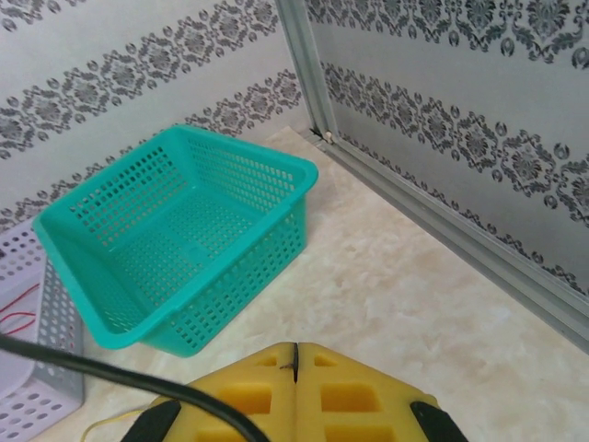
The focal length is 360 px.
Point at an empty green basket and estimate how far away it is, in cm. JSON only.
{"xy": [184, 229], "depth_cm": 55.1}
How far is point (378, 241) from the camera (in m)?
0.421
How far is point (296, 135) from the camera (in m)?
0.665
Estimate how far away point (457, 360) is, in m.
0.299
